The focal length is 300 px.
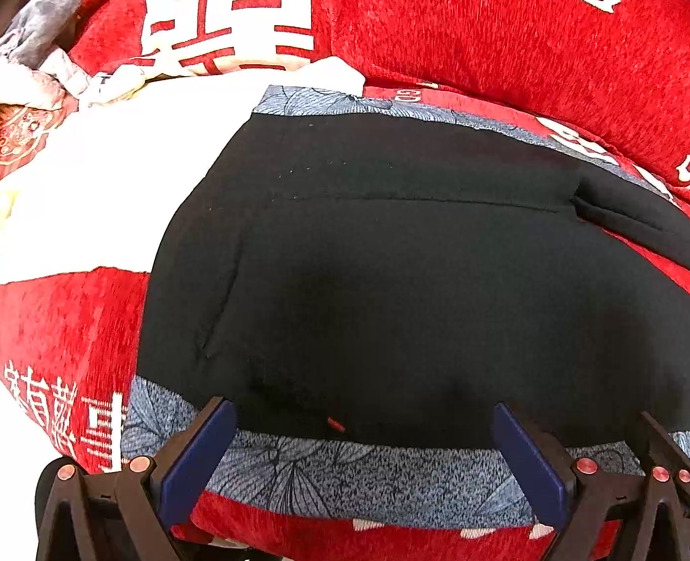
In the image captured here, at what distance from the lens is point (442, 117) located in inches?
9.76

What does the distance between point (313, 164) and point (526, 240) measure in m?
0.150

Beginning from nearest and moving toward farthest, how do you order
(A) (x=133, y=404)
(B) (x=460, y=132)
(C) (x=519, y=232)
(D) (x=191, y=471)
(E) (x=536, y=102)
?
(D) (x=191, y=471) < (A) (x=133, y=404) < (C) (x=519, y=232) < (B) (x=460, y=132) < (E) (x=536, y=102)

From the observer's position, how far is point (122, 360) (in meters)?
0.145

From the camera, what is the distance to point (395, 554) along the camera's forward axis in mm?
101

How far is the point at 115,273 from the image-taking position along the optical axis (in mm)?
170

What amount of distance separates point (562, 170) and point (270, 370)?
0.747 feet

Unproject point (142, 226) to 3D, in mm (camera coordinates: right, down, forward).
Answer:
(-151, -44, 189)

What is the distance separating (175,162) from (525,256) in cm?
27.8

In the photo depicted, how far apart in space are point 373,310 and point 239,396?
78 mm

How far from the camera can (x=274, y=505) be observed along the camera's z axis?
0.358ft

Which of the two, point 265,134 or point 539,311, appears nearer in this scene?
point 539,311

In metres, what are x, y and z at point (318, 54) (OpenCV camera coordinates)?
(-0.042, -0.318, 0.339)

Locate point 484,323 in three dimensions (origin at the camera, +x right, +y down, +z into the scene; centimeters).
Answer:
(7.1, 2.1, 14.2)

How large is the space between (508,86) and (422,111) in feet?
0.622

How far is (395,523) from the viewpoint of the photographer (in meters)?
0.106

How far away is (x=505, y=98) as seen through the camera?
332 millimetres

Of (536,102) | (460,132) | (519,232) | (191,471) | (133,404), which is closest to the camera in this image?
(191,471)

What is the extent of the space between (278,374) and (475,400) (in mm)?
95

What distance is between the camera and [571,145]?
0.289m

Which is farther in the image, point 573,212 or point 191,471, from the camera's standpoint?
point 573,212

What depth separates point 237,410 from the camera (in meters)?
0.129
